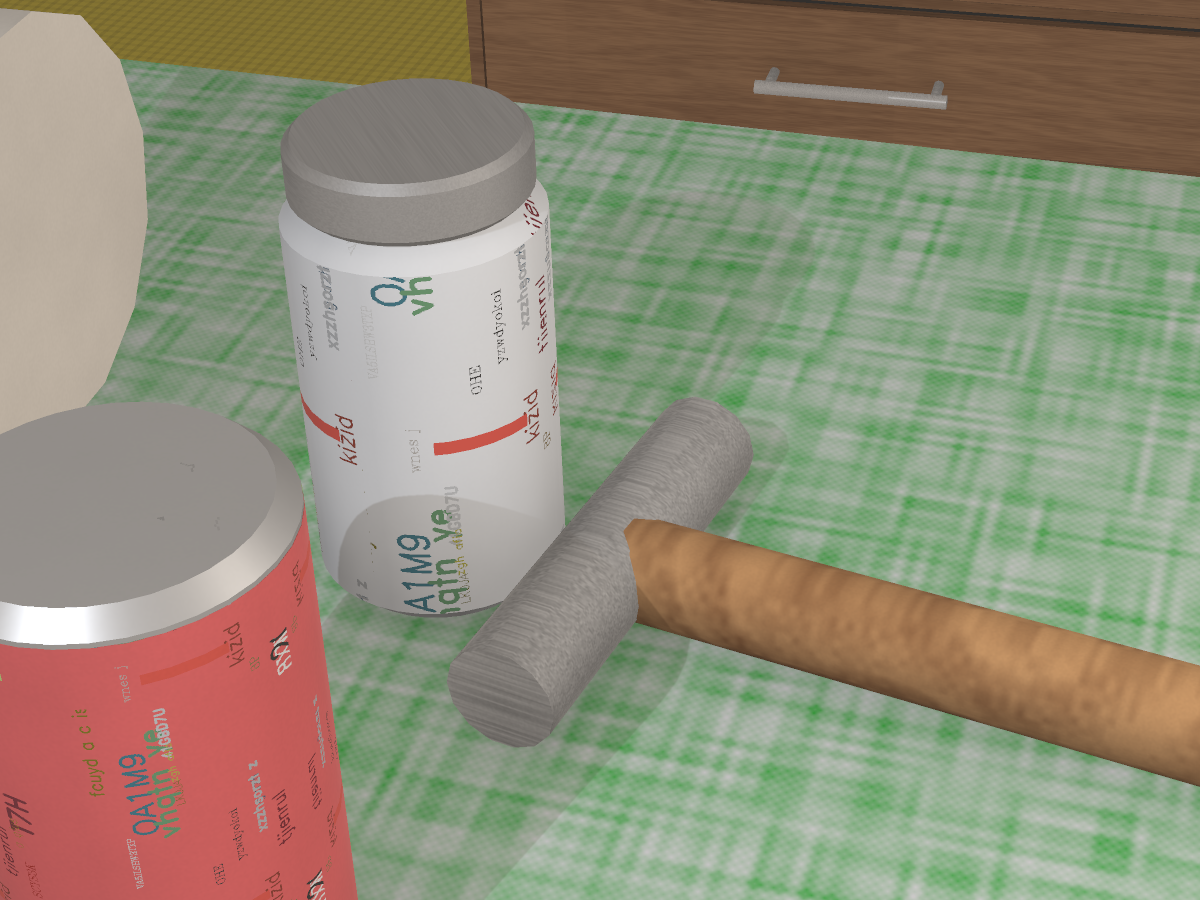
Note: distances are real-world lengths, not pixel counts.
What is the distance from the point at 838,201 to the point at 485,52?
115.1cm

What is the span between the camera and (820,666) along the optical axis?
490mm

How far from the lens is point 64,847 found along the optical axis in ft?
1.182

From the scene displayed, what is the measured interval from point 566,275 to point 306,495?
0.130 m

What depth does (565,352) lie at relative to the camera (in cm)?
62.2

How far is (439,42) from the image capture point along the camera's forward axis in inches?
114.83

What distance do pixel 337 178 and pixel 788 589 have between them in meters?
0.136

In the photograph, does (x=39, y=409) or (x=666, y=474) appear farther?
(x=666, y=474)

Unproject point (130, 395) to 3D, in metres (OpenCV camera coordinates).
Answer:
(-0.132, -0.015, 0.611)

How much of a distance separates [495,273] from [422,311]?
18 millimetres

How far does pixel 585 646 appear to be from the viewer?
0.485 meters

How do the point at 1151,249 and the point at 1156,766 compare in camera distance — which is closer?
the point at 1156,766

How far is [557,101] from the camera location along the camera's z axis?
71.28 inches

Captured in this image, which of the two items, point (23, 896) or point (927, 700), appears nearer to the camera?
point (23, 896)

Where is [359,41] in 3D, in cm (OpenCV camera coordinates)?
(-32.4, -55.0, 292.8)

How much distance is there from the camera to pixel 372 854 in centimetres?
46.0

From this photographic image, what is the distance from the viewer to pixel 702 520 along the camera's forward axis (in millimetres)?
531
